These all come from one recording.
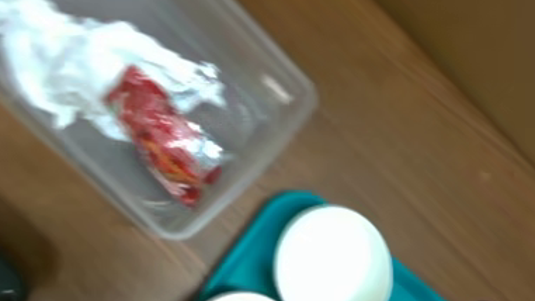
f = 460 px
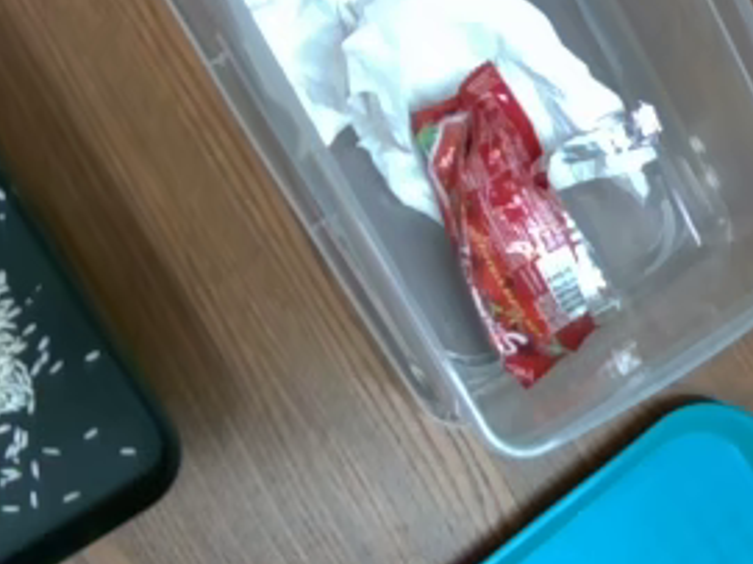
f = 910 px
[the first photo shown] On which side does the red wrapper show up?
Left.
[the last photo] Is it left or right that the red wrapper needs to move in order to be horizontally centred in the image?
Left.
